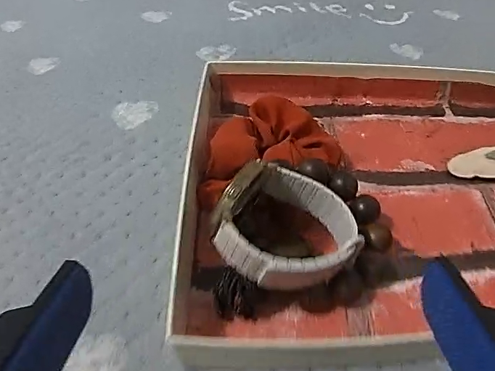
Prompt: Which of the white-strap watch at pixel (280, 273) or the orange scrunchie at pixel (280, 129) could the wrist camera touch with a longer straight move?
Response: the orange scrunchie

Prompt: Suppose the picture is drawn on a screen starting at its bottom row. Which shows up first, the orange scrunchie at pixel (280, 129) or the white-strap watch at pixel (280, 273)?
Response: the white-strap watch

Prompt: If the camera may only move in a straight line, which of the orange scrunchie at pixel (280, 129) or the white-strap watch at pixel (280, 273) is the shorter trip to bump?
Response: the white-strap watch

